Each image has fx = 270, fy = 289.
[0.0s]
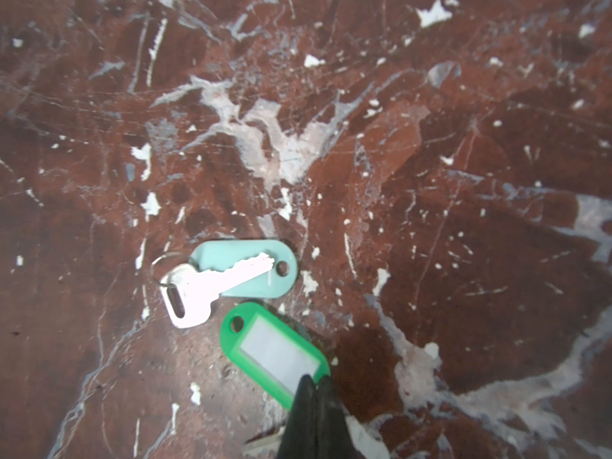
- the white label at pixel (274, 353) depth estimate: 11cm
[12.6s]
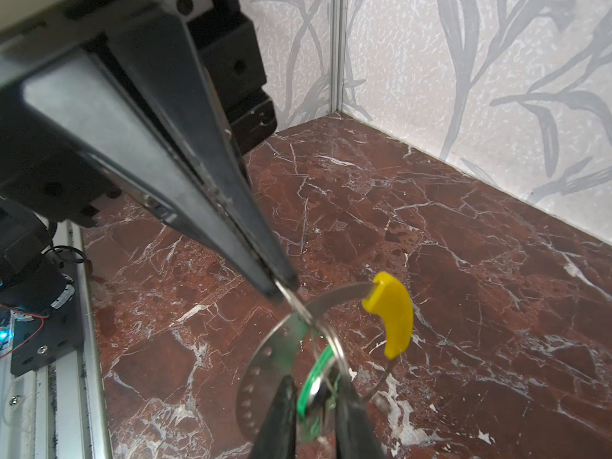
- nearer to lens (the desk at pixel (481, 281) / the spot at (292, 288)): the spot at (292, 288)
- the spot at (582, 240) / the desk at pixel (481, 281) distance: 21cm
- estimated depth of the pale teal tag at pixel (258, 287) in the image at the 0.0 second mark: 11cm
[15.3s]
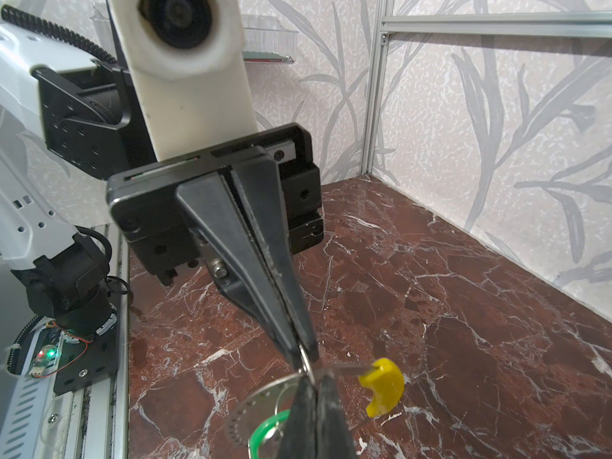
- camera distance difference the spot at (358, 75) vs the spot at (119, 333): 36cm
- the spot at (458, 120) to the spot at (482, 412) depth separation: 30cm
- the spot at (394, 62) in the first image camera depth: 11cm
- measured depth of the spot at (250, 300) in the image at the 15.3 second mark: 13cm
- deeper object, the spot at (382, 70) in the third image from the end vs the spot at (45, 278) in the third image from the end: the spot at (45, 278) in the third image from the end
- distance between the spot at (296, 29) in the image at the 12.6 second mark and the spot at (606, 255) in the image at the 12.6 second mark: 78cm
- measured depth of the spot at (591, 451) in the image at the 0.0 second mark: 9cm
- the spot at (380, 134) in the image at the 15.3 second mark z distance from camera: 87cm
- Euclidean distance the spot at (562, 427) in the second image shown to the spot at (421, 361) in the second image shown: 14cm
